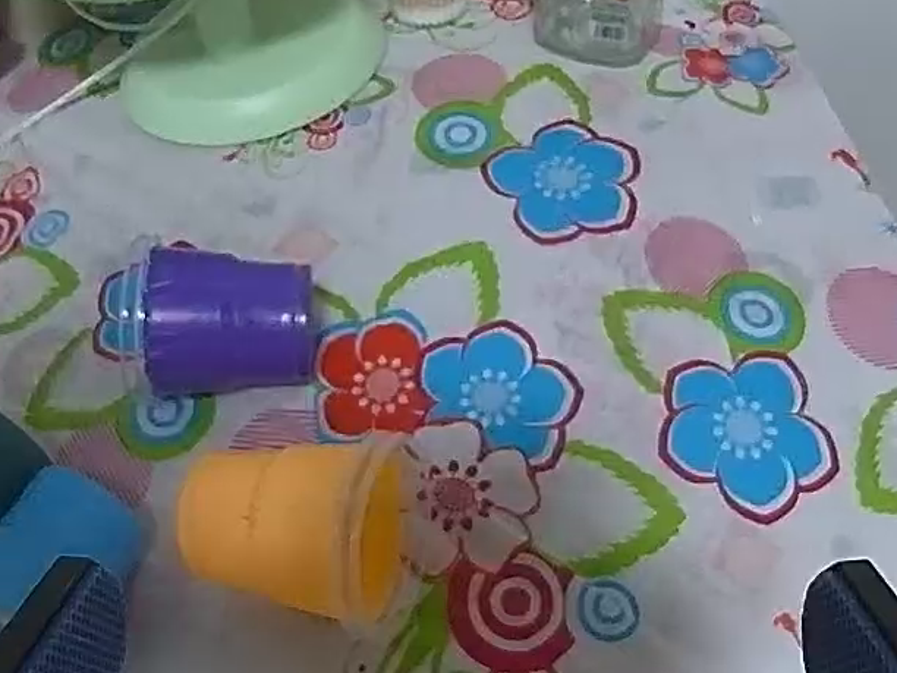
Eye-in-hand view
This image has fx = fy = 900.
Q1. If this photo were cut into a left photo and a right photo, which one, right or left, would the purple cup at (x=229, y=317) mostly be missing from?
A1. right

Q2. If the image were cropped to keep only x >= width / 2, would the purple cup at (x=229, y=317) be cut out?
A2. yes

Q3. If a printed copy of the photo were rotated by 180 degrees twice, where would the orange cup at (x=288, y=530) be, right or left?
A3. left

